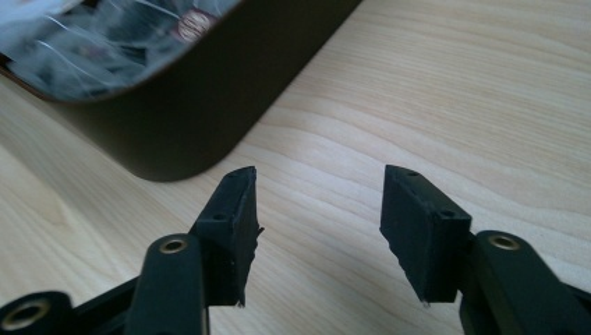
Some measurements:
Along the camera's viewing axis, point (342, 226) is 136 mm out.
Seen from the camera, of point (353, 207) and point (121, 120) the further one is point (353, 207).
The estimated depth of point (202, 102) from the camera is 137 mm.
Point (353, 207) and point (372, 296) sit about 39 mm from each other.
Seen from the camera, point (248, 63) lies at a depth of 150 mm.
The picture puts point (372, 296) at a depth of 119 mm.
